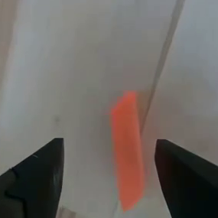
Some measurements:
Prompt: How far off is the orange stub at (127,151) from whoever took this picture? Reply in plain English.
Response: The depth of the orange stub at (127,151) is 13.7cm.

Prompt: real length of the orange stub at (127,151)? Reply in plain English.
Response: Along its longest axis, the orange stub at (127,151) measures 6.2cm.

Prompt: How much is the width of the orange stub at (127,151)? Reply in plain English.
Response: The estimated width of the orange stub at (127,151) is 1.6cm.

